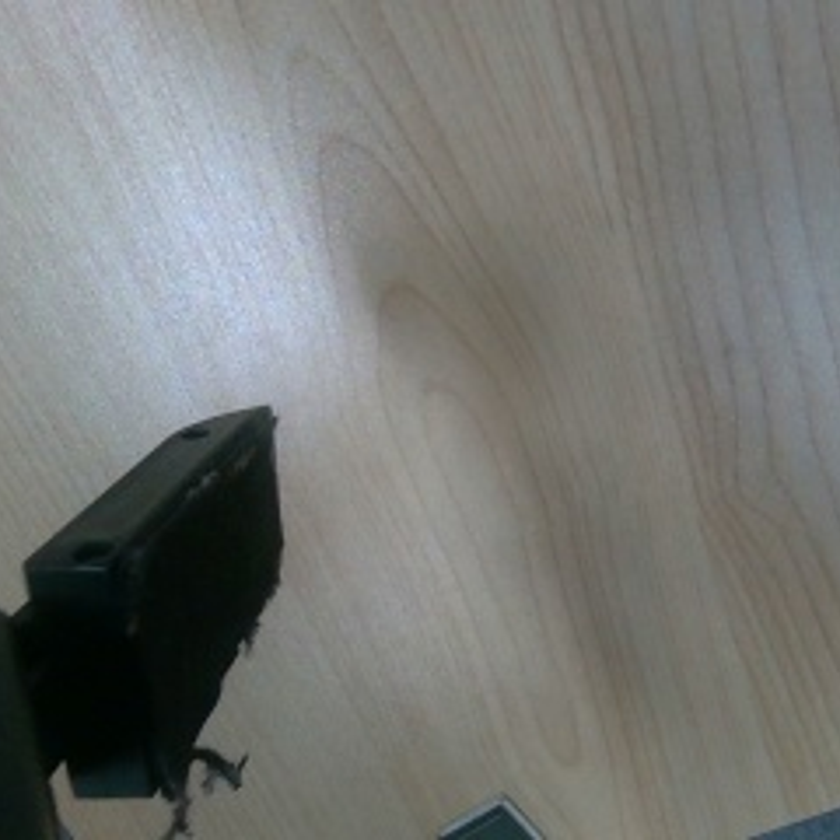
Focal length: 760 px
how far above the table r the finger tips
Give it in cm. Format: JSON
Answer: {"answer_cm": 4.6}
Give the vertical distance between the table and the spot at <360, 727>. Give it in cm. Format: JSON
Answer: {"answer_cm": 0.0}
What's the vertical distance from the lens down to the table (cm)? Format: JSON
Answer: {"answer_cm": 14.9}
